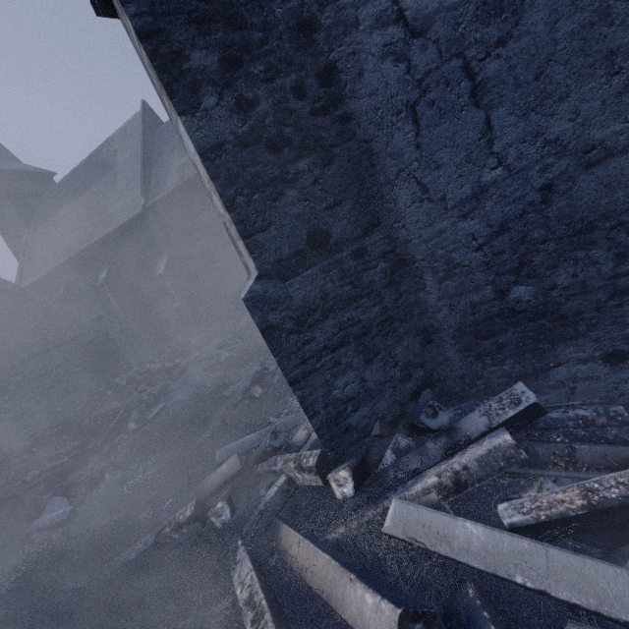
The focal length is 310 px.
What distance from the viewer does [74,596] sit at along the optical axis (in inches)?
125

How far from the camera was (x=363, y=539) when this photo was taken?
7.80ft

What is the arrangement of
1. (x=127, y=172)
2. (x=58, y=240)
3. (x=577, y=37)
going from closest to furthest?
1. (x=577, y=37)
2. (x=127, y=172)
3. (x=58, y=240)

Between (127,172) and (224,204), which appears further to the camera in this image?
(127,172)

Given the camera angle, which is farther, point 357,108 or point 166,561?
point 166,561

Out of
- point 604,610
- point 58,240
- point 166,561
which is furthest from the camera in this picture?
point 58,240

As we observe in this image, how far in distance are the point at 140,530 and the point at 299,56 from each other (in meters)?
4.86

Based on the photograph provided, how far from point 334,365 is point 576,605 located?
1.90 meters

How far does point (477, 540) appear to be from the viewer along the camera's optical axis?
185 cm

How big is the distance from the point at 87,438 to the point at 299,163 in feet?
27.5

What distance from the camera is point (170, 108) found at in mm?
2320

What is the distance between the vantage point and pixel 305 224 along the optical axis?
2.57 meters

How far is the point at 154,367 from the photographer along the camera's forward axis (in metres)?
12.1

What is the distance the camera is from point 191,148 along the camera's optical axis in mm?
2391

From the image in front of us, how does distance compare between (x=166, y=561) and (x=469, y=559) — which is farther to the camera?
(x=166, y=561)

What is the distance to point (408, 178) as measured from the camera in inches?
102

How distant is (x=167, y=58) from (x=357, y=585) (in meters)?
3.52

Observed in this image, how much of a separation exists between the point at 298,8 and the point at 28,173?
31.2 metres

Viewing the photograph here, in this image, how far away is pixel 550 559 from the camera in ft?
5.40

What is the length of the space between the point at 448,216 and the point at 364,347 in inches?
51.4

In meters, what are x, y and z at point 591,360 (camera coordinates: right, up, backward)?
(2.35, -0.39, -2.67)

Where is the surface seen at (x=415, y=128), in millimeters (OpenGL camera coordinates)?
(784, 1449, -2447)

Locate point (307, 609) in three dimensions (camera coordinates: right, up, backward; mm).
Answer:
(-46, -1825, -1943)
